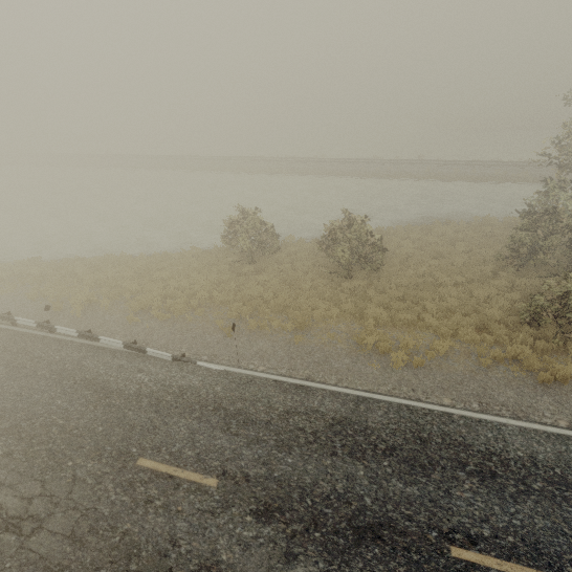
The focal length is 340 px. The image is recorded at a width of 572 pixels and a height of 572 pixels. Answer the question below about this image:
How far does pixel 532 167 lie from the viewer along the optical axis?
104 feet

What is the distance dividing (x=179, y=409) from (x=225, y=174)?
108 feet

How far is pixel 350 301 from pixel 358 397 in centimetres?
542

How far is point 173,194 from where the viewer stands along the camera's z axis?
32.6m

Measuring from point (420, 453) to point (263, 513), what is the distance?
417 cm

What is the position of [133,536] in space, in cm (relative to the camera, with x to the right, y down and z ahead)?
(-328, 537, 748)

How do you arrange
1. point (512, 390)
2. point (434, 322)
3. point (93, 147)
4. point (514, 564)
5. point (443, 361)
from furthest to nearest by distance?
point (93, 147)
point (434, 322)
point (443, 361)
point (512, 390)
point (514, 564)

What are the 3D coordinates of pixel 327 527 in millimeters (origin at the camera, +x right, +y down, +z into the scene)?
(882, 5151, 7503)

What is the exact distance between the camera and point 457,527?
7437 mm

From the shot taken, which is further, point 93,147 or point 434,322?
point 93,147

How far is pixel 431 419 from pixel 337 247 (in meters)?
8.04

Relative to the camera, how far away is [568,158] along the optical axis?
49.1 ft

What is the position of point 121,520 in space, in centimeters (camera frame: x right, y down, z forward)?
(-370, 521, 776)

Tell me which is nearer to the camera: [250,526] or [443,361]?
[250,526]

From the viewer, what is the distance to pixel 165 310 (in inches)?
590

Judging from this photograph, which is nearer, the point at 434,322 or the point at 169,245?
the point at 434,322

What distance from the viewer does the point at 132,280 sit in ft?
57.4

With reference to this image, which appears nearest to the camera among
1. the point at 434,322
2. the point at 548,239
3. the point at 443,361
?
the point at 443,361

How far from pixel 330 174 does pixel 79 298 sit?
89.9ft

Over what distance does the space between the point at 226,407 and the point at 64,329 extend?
746 cm
